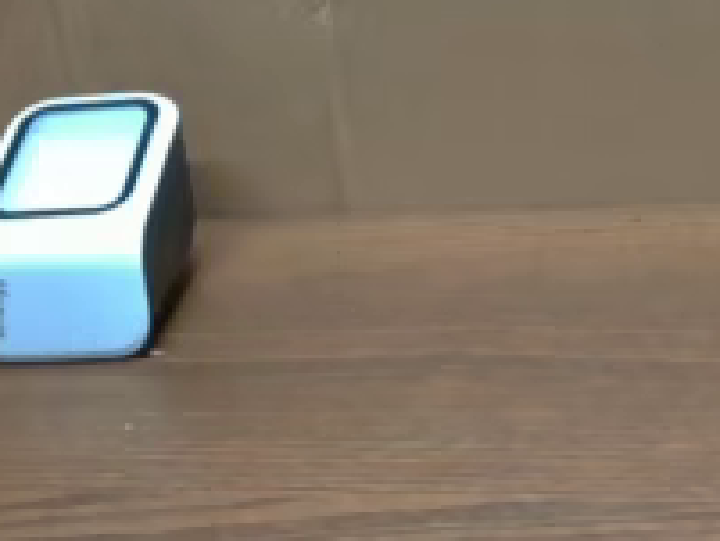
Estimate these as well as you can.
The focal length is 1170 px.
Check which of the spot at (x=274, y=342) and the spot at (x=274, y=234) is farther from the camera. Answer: the spot at (x=274, y=234)
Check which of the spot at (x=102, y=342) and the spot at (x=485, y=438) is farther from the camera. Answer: the spot at (x=102, y=342)
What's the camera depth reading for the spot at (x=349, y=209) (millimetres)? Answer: approx. 654 millimetres
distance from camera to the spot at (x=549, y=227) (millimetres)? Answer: approx. 605 millimetres
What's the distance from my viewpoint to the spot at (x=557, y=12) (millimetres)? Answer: approx. 578 millimetres
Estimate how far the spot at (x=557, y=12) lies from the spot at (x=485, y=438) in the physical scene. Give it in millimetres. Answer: approx. 241 millimetres
